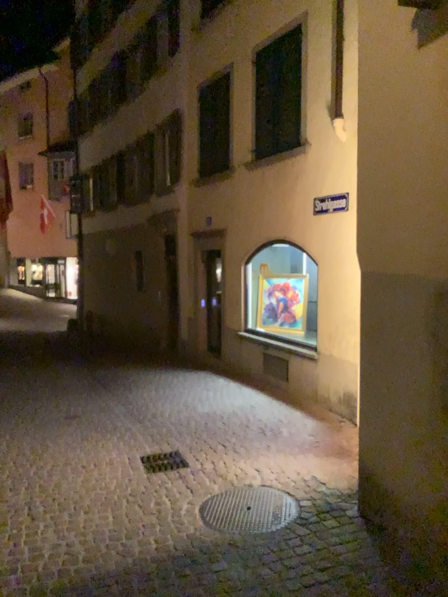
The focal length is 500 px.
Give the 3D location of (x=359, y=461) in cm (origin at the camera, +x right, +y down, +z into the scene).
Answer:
(95, 118, 347)

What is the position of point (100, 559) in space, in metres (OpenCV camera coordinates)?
(-0.73, 1.60, 2.99)

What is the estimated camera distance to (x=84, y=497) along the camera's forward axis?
3.85 m

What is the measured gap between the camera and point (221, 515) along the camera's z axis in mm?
3533

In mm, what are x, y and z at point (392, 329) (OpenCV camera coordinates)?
(1052, 230, 3107)

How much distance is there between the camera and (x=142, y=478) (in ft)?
13.9

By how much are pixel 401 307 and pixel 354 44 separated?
1826 mm

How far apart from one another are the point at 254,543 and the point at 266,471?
46.4 inches

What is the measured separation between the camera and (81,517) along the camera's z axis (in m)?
3.51

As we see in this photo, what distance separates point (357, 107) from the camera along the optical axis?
3316mm

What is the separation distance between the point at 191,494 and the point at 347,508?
1187 millimetres

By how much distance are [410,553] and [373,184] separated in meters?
2.24

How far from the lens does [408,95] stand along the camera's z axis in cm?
284

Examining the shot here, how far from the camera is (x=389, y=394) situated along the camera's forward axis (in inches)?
124

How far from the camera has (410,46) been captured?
282 cm

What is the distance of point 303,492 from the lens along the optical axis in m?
3.86
